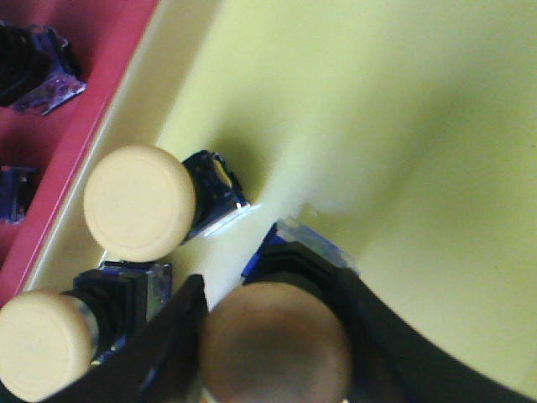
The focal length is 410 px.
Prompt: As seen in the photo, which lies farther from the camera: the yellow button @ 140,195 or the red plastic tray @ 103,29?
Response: The red plastic tray.

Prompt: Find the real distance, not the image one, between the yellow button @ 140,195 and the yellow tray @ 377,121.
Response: 11.3 centimetres.

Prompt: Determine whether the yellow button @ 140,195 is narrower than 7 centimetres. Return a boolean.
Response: True

